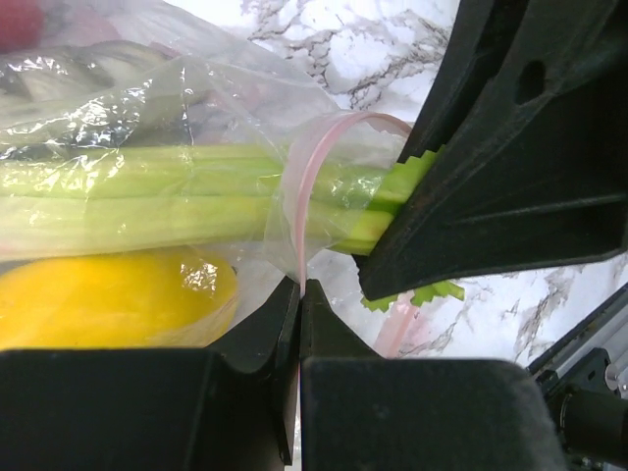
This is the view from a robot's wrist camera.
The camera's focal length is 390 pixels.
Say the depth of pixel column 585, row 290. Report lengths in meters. 0.46 m.
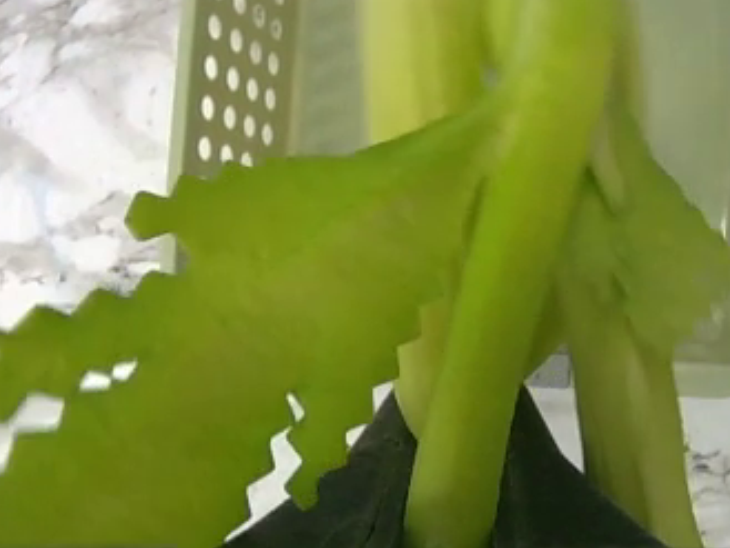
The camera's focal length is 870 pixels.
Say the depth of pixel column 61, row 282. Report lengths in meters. 0.43 m.
